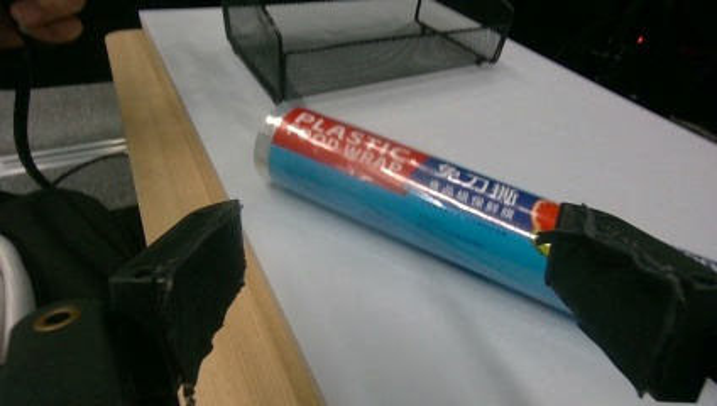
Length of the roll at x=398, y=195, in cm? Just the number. 18.5
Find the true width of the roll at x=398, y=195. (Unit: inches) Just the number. 2.3
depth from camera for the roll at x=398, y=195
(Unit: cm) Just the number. 22.5
